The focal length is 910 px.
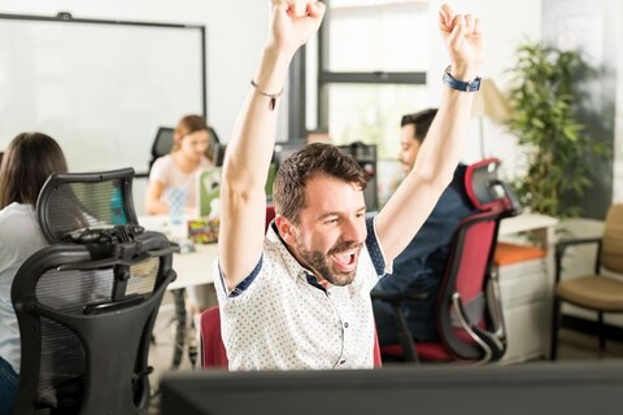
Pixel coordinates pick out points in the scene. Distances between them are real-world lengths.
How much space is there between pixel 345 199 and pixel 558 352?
4010mm

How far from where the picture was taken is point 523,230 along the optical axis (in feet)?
16.2

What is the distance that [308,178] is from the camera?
1.64 m

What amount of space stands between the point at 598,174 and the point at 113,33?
11.9ft

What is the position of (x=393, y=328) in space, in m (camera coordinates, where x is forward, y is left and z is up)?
(3.51, -0.32, -0.47)

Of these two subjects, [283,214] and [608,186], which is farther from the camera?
[608,186]

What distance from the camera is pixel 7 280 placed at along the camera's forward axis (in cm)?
293

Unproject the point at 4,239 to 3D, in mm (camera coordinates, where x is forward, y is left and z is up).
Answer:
(2919, 970, -100)

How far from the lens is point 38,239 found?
2.94 meters

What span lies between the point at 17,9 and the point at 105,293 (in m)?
4.15

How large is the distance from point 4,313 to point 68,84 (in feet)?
13.1

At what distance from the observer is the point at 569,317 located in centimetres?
584

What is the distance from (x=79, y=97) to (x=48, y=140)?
3.81m

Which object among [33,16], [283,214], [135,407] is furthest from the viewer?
[33,16]

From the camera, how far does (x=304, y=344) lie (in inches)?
66.1

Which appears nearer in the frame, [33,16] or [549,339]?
[549,339]

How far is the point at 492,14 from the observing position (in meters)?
6.16

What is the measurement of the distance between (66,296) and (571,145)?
371 centimetres

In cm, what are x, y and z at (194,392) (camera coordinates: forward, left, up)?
(85, 11, -17)

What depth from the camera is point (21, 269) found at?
8.34ft

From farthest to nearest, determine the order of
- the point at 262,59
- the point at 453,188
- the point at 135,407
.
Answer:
the point at 453,188 → the point at 135,407 → the point at 262,59

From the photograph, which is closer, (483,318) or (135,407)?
(135,407)

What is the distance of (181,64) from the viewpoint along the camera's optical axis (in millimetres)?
7289
